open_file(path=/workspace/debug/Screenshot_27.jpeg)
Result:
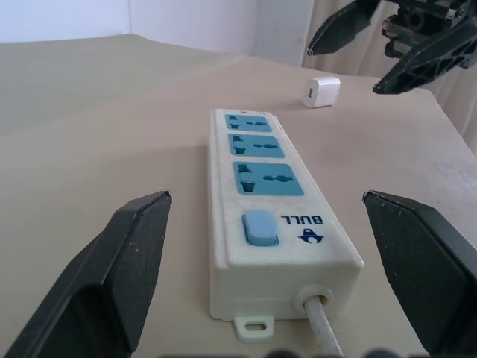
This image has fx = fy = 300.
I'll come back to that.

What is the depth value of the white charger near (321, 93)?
Close to 15.5 inches.
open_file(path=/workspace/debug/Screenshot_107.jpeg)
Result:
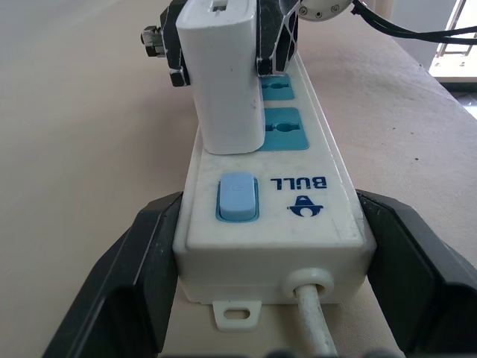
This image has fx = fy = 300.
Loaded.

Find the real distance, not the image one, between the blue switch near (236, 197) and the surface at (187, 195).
They're about 0.7 inches apart.
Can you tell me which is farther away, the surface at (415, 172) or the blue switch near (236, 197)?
My answer is the surface at (415, 172).
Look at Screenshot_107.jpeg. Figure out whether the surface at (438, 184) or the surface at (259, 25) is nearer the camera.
The surface at (259, 25), I think.
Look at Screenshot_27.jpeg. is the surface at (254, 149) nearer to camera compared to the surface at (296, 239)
Nope.
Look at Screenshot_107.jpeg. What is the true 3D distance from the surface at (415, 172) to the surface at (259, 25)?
Approximately 4.5 inches.
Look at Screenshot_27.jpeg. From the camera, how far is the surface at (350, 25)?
Depth: 9.4 inches.
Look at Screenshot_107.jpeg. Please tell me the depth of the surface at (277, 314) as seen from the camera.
Its depth is about 3.9 inches.
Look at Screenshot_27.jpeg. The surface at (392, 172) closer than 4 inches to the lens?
Nope.
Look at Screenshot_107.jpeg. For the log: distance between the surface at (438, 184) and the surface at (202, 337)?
I get 5.1 inches.
